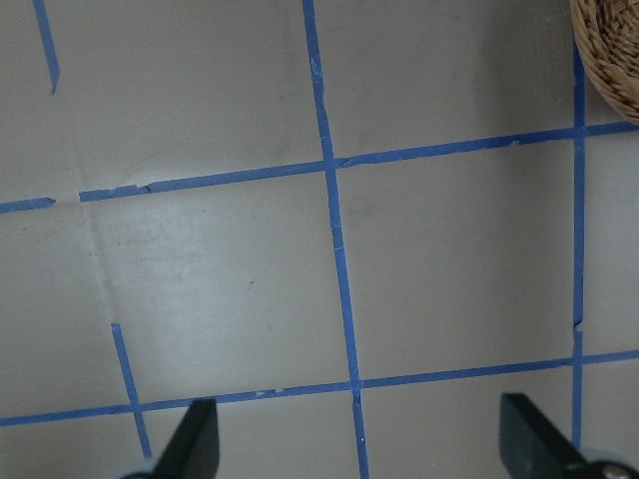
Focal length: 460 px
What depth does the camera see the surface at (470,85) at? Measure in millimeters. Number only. 421
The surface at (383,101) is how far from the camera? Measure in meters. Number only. 0.426
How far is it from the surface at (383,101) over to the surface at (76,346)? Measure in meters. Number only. 0.403
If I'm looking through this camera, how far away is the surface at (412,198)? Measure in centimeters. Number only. 44.7
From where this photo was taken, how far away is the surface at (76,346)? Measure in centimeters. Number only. 49.0
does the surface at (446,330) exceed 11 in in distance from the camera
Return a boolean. True
